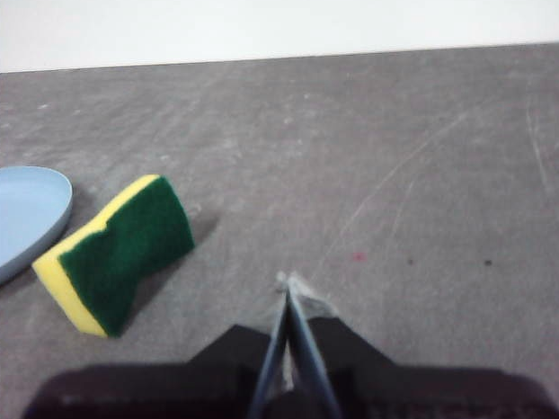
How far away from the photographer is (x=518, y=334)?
239 millimetres

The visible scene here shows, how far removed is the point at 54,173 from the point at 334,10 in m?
0.517

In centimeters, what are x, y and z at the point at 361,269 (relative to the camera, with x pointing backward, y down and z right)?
(-29.6, 4.4, 6.0)

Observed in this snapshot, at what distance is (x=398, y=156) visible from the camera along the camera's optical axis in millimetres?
417

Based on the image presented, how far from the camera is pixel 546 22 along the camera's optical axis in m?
0.647

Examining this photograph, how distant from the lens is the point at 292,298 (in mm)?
113

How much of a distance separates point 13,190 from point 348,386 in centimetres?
46.2

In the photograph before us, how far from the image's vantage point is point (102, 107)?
622 millimetres

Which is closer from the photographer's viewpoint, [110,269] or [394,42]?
[110,269]

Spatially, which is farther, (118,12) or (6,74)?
(6,74)

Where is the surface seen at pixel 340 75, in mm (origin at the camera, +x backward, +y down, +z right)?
(-633, -211, 95)

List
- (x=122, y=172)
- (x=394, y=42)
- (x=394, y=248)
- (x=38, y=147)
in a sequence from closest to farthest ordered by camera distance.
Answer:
(x=394, y=248)
(x=122, y=172)
(x=38, y=147)
(x=394, y=42)

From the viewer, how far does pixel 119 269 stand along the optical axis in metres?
0.271

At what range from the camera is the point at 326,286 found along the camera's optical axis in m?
0.287

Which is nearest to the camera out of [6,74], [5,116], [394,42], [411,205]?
[411,205]

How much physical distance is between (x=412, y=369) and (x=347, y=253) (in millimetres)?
256

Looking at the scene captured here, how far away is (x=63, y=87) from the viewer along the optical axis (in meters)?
0.723

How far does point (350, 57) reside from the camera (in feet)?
2.304

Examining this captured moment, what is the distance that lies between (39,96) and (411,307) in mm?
703

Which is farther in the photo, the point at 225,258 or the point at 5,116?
the point at 5,116

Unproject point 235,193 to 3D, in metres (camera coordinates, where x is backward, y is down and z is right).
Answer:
(-0.394, -0.015, -0.042)

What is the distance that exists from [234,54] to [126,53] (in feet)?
0.694

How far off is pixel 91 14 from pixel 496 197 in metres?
0.753
